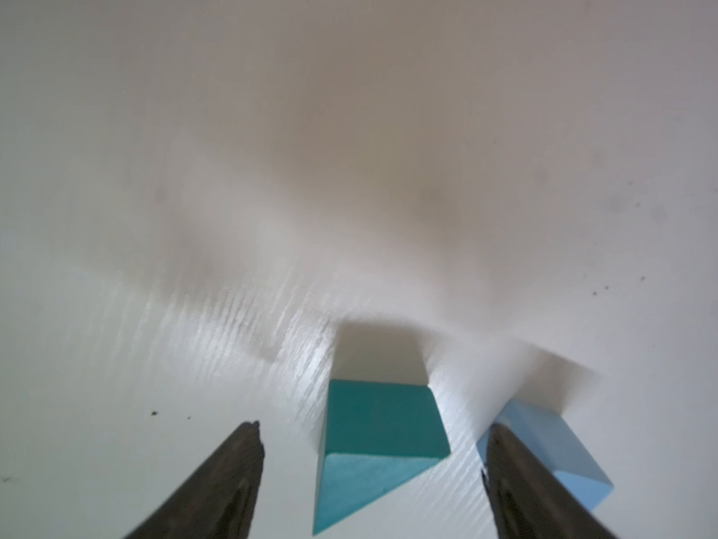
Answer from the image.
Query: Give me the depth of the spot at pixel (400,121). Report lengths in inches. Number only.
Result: 3.3
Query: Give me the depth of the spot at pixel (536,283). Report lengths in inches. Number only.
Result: 4.1
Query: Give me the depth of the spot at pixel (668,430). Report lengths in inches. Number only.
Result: 5.4
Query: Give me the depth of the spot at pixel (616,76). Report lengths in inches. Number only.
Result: 3.2
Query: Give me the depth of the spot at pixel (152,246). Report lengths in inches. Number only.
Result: 3.7
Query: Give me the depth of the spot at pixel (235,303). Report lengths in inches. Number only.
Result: 4.1
